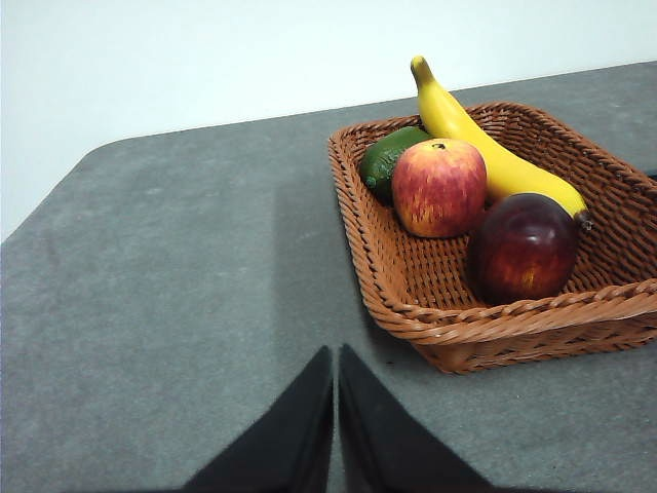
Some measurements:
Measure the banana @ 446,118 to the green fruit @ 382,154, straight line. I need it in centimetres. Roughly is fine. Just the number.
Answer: 6
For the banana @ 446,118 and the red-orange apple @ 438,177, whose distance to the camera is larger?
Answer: banana
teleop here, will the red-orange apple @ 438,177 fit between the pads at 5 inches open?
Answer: yes
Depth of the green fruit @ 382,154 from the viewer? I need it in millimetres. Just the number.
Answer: 387
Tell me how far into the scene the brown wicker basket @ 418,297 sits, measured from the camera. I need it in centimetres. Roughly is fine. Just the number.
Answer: 31
